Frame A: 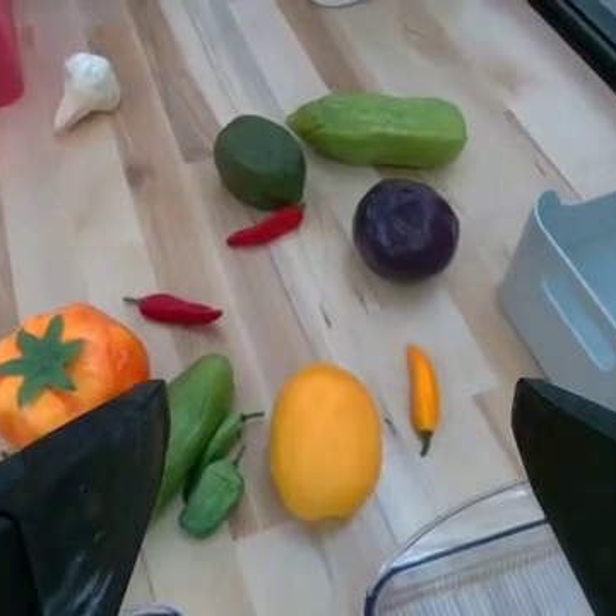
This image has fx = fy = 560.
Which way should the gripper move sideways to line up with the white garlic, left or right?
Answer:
Left.
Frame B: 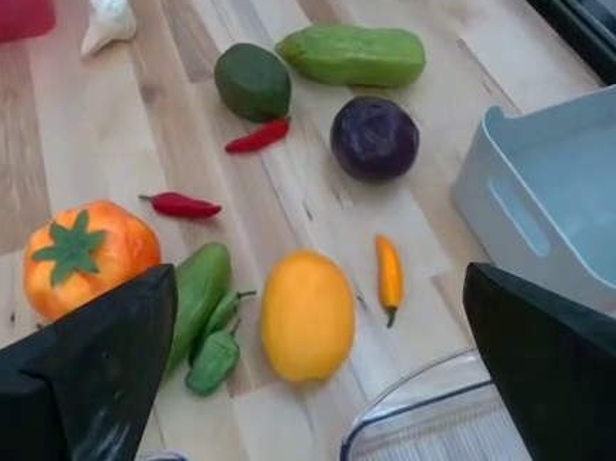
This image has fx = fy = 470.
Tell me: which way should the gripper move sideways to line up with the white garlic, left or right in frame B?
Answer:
Left.
